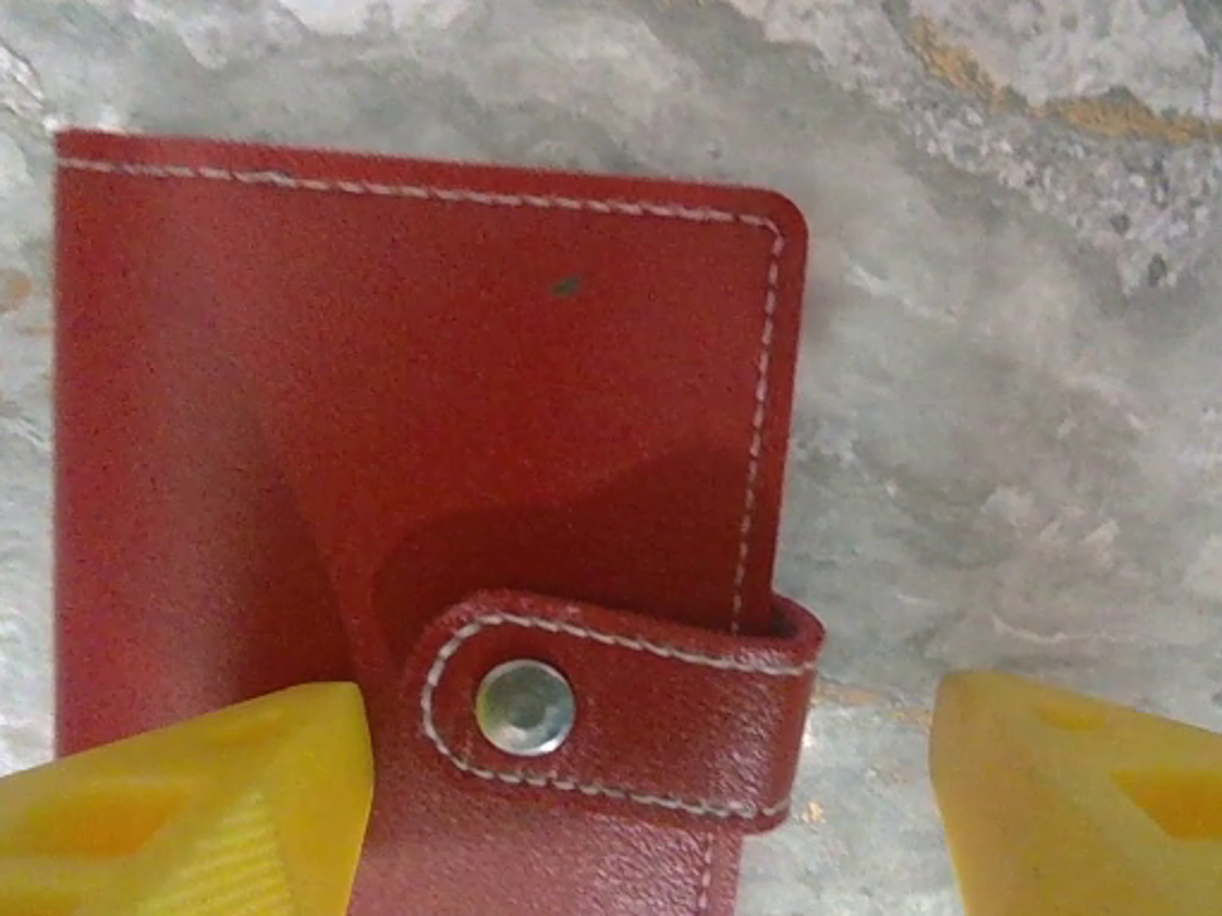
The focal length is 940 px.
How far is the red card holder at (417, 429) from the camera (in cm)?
9.7
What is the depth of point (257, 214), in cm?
8.9
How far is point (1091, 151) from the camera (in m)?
0.101
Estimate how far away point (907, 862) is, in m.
0.115
